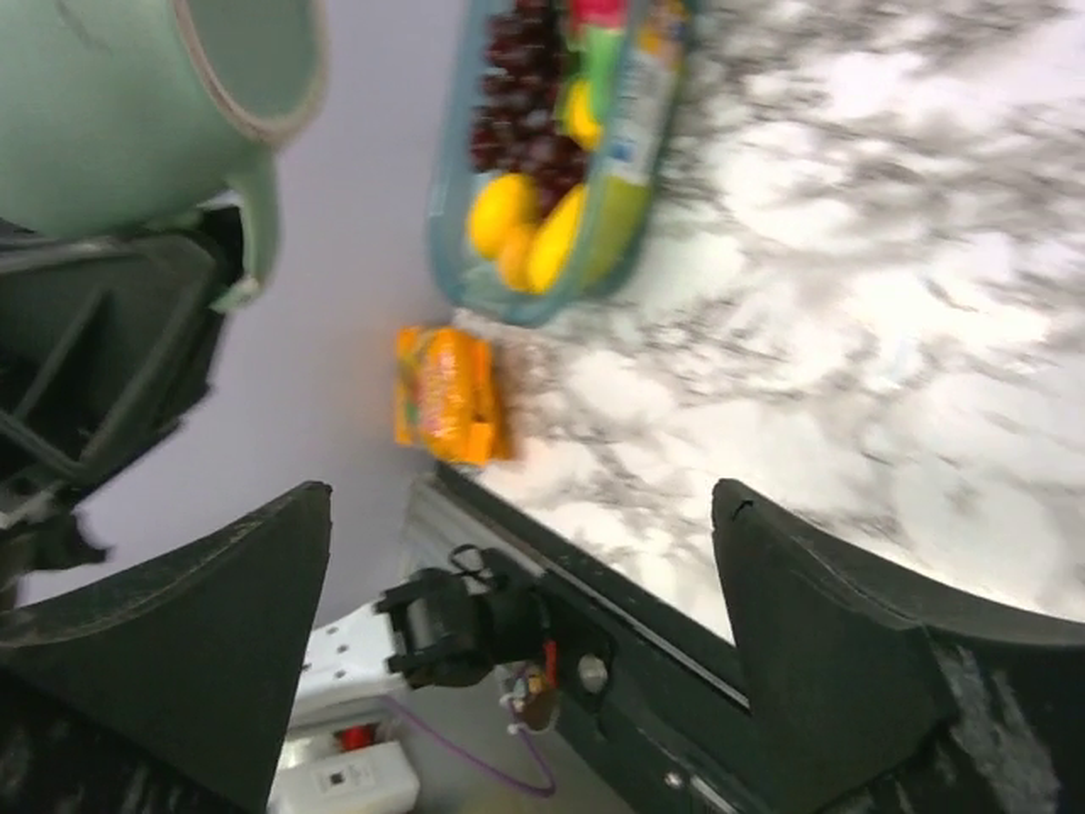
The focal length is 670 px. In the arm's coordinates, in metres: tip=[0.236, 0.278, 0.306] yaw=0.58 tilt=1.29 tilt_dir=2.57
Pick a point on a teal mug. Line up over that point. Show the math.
Teal mug: pixel (144, 109)
Going straight down, the gripper lands at: (1031, 515)
Offset right in the image ≈ -0.015 m
Offset up in the image ≈ 0.076 m
Image right, in the arm's axes = (cos(yaw), sin(yaw)) = (cos(0.58), sin(0.58)) = (0.836, 0.548)
Image up, in the arm's axes = (-sin(yaw), cos(yaw)) = (-0.548, 0.836)
Move = offset right × image right + offset up × image up = -0.015 × (0.836, 0.548) + 0.076 × (-0.548, 0.836) = (-0.054, 0.055) m
Target = tip + move = (0.236, 0.278) + (-0.054, 0.055) = (0.182, 0.333) m
Distance to move = √((-0.054)² + 0.055²) = 0.077 m
Already lined up (within 0.02 m)? 0.077 ≥ 0.02, so no
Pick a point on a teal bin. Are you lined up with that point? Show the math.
Teal bin: pixel (653, 43)
Going straight down, the gripper lands at: (1031, 515)
Offset right in the image ≈ -0.156 m
Offset up in the image ≈ 0.328 m
Image right, in the arm's axes = (cos(yaw), sin(yaw)) = (cos(0.58), sin(0.58)) = (0.836, 0.548)
Image up, in the arm's axes = (-sin(yaw), cos(yaw)) = (-0.548, 0.836)
Move = offset right × image right + offset up × image up = -0.156 × (0.836, 0.548) + 0.328 × (-0.548, 0.836) = (-0.310, 0.189) m
Target = tip + move = (0.236, 0.278) + (-0.310, 0.189) = (-0.074, 0.467) m
Distance to move = √((-0.310)² + 0.189²) = 0.363 m
Lined up (within 0.02 m)? 0.363 ≥ 0.02, so no
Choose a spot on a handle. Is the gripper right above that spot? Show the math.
Handle: pixel (255, 182)
Going straight down, the gripper lands at: (1031, 515)
Offset right in the image ≈ -0.029 m
Offset up in the image ≈ 0.074 m
Image right, in the arm's axes = (cos(yaw), sin(yaw)) = (cos(0.58), sin(0.58)) = (0.836, 0.548)
Image up, in the arm's axes = (-sin(yaw), cos(yaw)) = (-0.548, 0.836)
Move = offset right × image right + offset up × image up = -0.029 × (0.836, 0.548) + 0.074 × (-0.548, 0.836) = (-0.065, 0.046) m
Target = tip + move = (0.236, 0.278) + (-0.065, 0.046) = (0.171, 0.324) m
Distance to move = √((-0.065)² + 0.046²) = 0.080 m
Lined up (within 0.02 m)? 0.080 ≥ 0.02, so no
